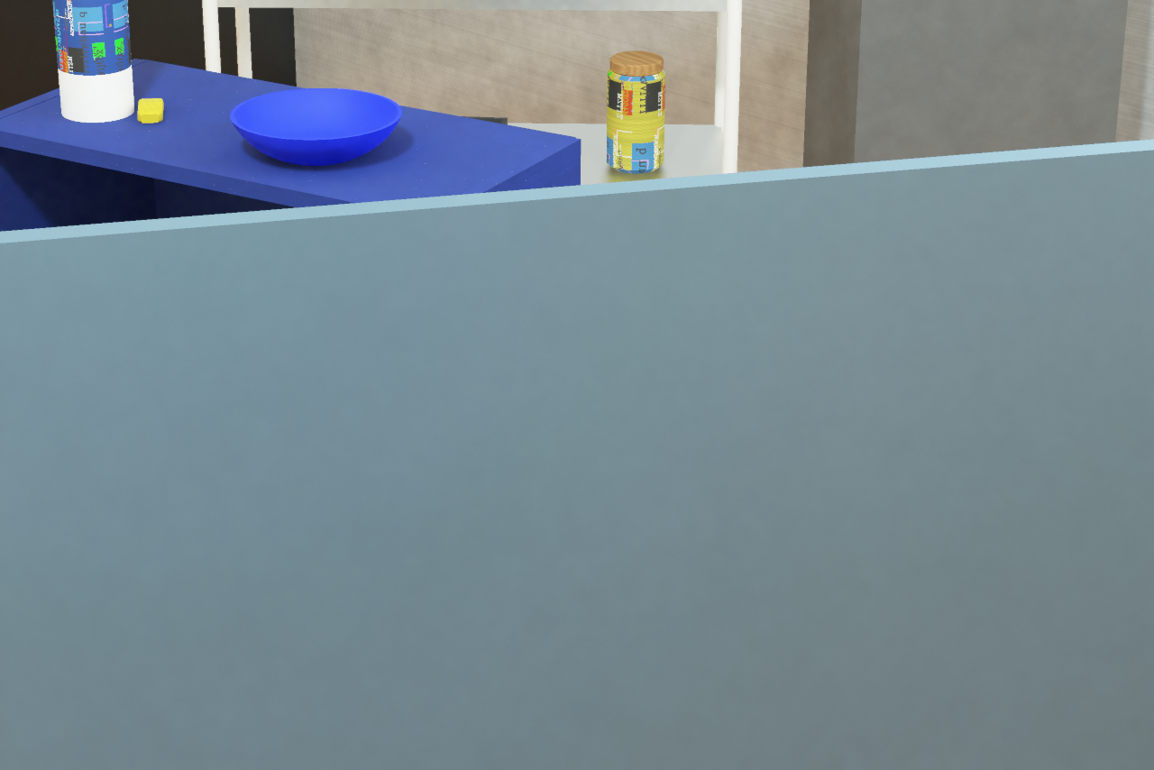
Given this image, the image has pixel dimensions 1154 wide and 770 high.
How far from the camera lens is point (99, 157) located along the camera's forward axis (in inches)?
81.49

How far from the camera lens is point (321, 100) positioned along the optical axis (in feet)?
6.920

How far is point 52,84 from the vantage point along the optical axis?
18.639 ft

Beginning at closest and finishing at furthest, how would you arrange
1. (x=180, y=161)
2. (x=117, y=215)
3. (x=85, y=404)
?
(x=85, y=404) → (x=180, y=161) → (x=117, y=215)

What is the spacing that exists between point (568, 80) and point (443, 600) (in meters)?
3.893

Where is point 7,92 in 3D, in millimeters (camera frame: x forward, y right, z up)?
(5605, -1230, 632)

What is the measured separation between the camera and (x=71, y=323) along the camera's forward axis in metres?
1.525

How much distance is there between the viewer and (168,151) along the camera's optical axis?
2.066 meters

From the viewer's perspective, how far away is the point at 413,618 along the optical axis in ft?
5.445

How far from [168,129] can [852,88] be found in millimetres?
2114

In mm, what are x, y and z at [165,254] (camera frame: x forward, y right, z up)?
(1523, -241, 76)

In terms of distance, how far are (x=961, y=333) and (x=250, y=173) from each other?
2.037ft

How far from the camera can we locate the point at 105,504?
1.576 meters

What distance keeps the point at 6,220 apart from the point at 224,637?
671 millimetres

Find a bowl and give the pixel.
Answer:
(316, 124)

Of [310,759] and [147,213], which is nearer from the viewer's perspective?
[310,759]

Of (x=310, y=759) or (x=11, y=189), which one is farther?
(x=11, y=189)

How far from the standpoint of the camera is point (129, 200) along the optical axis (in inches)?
91.18
